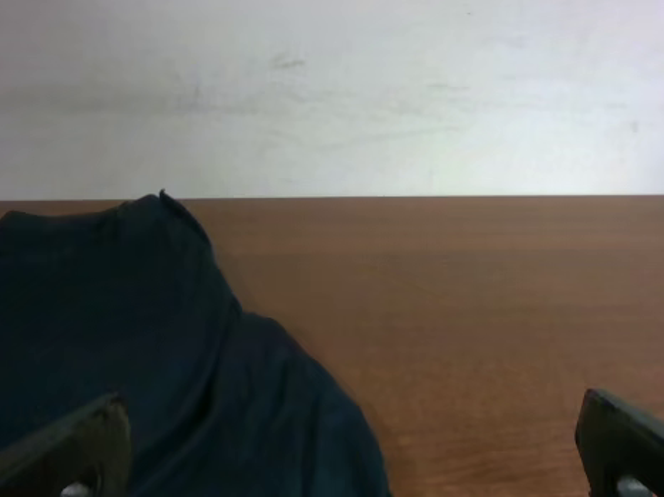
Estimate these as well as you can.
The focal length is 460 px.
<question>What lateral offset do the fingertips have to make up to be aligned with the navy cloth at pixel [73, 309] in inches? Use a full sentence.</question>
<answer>In the left-right direction, the navy cloth is displaced from the claw by 9.2 in left.</answer>
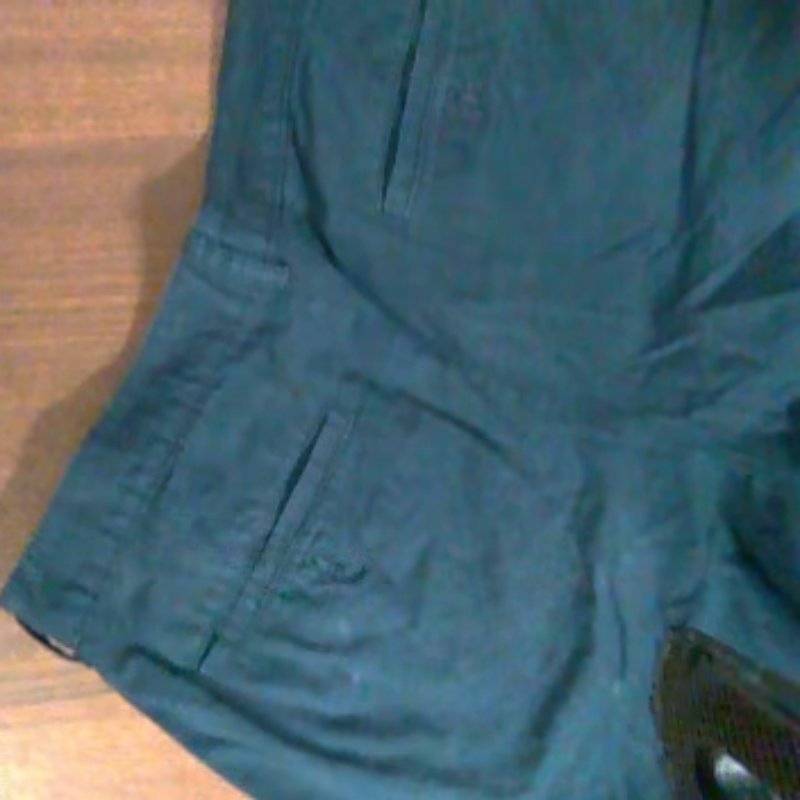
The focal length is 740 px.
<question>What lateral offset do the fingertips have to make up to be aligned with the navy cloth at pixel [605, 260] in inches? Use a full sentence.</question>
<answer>In the left-right direction, the navy cloth is displaced from the claw by 6.1 in right.</answer>
